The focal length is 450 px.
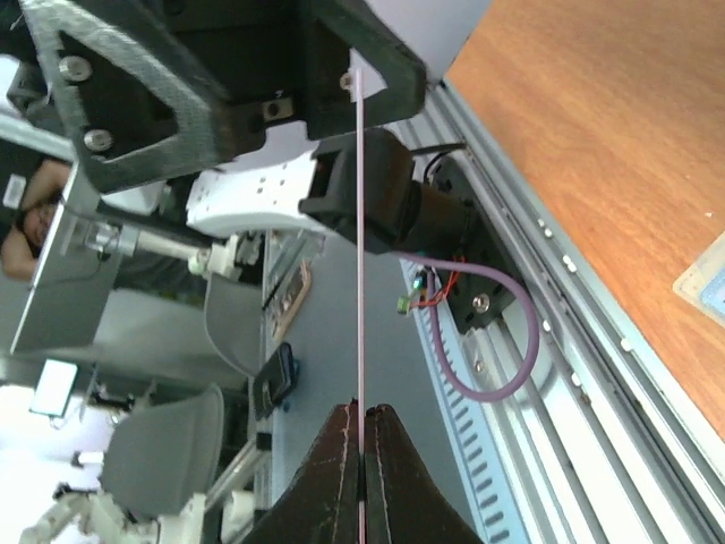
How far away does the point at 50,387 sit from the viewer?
308.4 cm

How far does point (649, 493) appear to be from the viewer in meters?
0.222

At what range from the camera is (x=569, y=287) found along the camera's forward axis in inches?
11.98

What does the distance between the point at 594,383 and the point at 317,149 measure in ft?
0.854

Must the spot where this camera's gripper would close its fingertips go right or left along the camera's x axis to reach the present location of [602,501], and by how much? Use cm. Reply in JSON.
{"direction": "right", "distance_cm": 13.2}

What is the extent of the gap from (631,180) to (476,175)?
15.5 centimetres

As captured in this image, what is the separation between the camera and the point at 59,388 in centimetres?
310.6

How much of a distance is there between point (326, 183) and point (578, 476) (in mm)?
260

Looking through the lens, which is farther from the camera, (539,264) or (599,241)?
(539,264)

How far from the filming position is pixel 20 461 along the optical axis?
3078mm

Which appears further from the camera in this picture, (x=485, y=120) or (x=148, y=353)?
(x=148, y=353)

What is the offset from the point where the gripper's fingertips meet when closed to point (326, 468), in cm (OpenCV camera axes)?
(-0.5, -0.4, -3.0)

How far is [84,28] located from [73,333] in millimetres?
924

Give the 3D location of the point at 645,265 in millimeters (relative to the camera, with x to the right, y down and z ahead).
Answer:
(167, -2, 258)

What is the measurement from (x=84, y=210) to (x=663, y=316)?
836 millimetres

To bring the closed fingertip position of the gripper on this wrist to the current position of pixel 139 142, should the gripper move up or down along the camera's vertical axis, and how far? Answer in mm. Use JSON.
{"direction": "up", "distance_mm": 74}

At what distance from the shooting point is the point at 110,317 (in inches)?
113.43

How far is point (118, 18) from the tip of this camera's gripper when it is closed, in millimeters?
110

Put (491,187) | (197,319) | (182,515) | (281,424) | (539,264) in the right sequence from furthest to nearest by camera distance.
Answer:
(197,319) → (182,515) → (281,424) → (491,187) → (539,264)

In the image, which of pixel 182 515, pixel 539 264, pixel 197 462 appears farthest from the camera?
pixel 197 462

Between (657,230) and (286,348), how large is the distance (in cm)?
50.8

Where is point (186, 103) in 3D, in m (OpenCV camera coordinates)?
(-0.039, -0.037, 0.099)

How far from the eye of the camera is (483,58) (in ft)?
1.577

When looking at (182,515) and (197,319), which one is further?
(197,319)

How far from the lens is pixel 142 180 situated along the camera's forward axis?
5.11 inches

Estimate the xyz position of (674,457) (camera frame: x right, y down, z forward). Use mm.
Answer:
(158, 95, 221)

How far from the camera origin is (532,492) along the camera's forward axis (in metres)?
0.278
